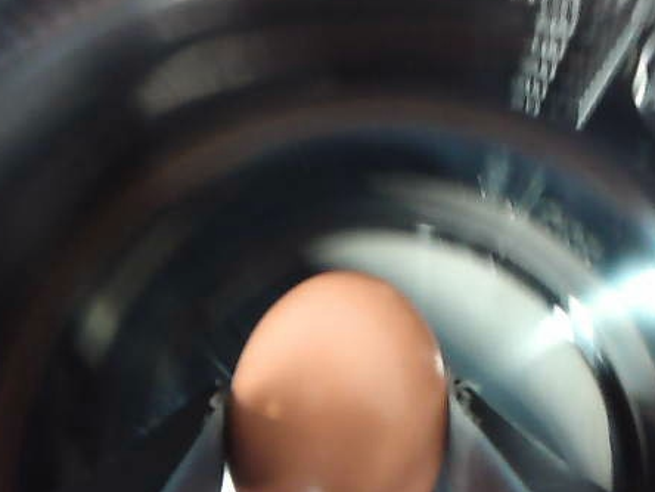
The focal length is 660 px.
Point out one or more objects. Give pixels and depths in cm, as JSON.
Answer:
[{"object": "brown-orange egg", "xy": [337, 421], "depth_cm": 10.8}, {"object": "pot", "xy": [570, 111], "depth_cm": 15.0}]

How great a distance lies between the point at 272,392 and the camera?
4.46 inches

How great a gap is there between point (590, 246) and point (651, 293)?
0.059 ft

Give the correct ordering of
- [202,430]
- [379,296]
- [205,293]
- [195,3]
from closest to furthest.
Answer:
[202,430], [379,296], [195,3], [205,293]

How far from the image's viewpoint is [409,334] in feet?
0.39

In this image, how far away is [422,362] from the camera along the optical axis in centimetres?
11.8

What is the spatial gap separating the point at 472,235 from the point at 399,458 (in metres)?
0.09

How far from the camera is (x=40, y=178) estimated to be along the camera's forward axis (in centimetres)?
14.4

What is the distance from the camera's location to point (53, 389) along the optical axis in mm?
162

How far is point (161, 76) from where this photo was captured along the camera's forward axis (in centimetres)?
15.0

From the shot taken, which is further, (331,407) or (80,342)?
(80,342)

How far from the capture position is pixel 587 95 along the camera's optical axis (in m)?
0.15

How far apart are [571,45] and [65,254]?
0.398 ft

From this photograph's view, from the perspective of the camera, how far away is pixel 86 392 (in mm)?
169

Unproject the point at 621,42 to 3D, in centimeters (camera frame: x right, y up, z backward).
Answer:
(6.0, 4.1, -13.6)

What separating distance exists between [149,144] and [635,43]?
0.351ft

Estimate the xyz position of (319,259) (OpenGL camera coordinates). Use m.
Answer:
(-0.002, -0.004, -0.192)

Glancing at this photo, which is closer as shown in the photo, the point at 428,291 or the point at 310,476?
the point at 310,476
